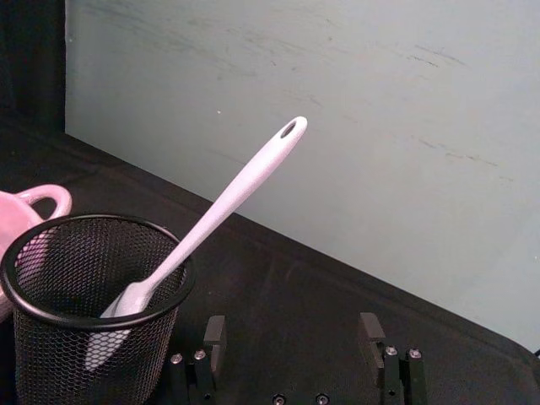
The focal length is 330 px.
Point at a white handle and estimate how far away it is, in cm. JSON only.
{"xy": [268, 158], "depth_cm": 17.2}
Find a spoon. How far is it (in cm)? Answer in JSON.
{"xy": [132, 301], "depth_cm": 18.8}
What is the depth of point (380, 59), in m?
0.603
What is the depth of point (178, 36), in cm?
69.9
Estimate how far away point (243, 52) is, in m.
0.671
